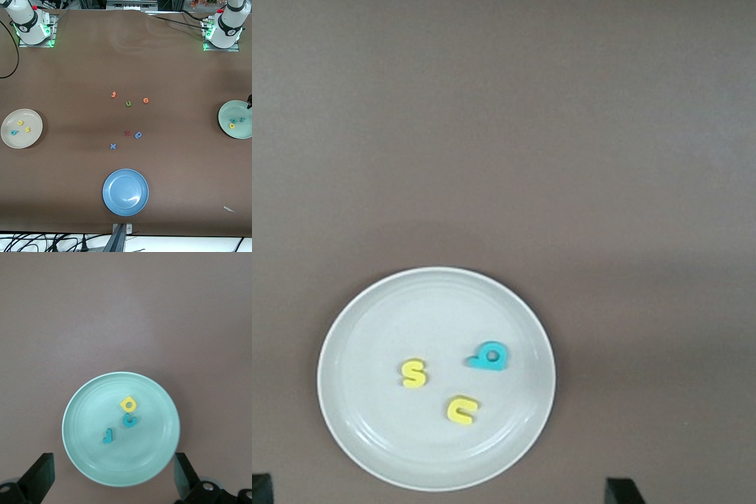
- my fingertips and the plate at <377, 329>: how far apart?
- 322 millimetres.
